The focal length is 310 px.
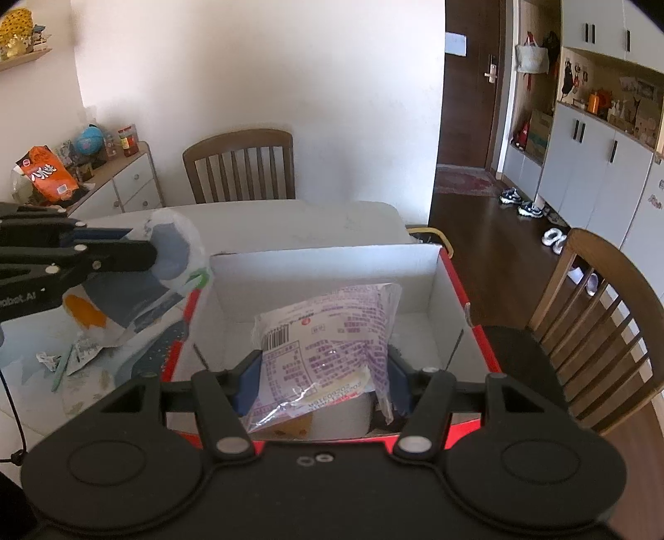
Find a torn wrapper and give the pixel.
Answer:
(85, 351)

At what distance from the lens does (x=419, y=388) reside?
9.3cm

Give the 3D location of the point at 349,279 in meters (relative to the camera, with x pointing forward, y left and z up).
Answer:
(0.356, -0.029, 0.005)

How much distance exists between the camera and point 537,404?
63 millimetres

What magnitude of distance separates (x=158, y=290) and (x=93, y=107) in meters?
1.496

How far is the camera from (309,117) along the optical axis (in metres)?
1.078

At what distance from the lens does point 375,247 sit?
1.083 feet

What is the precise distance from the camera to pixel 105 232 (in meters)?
0.146

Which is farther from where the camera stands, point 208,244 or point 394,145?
point 394,145

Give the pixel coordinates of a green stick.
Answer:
(62, 368)

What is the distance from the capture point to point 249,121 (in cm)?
108.9

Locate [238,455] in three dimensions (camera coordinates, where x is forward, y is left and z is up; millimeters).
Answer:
(52, 17, -34)

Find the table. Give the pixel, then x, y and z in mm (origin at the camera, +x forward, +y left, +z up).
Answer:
(266, 220), at (588, 115, 122)

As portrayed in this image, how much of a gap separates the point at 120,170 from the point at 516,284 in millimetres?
1998

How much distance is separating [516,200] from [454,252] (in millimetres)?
1002

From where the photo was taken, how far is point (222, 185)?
3.933 ft

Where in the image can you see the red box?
(455, 287)

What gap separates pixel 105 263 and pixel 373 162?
1212 millimetres

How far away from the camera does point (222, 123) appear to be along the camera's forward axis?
3.571 feet

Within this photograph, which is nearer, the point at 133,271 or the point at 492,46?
the point at 133,271

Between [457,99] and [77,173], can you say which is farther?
[457,99]
